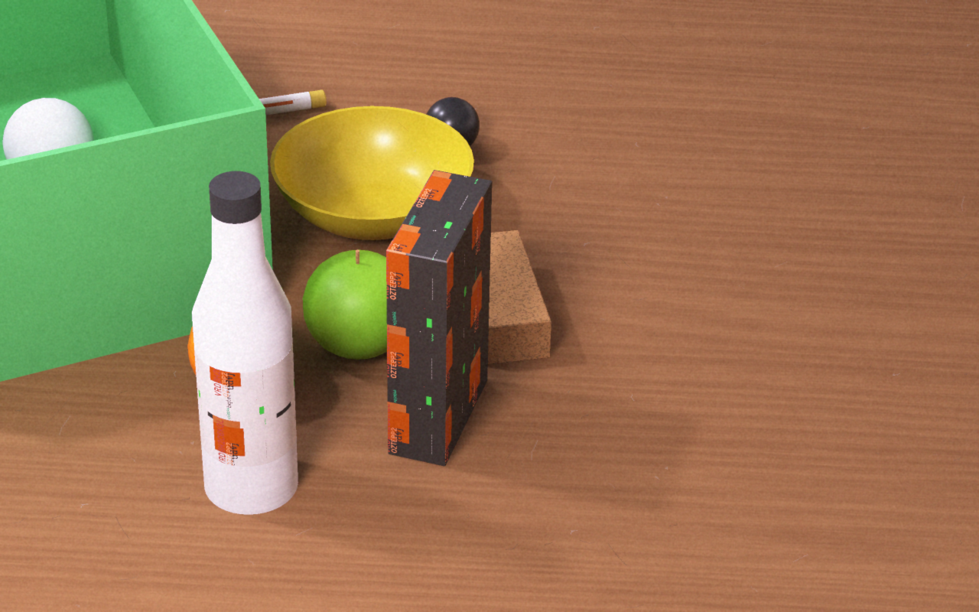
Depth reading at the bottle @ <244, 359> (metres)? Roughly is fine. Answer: 1.4
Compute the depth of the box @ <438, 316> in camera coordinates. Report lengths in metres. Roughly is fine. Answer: 1.5
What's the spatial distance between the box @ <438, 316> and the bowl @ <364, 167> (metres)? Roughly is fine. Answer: 0.4
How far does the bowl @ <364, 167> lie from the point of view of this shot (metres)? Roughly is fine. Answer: 1.8
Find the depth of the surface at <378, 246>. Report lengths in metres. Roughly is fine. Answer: 1.7
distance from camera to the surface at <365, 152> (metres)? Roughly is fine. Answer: 1.8
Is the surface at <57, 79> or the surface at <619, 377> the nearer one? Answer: surface at <619, 377>
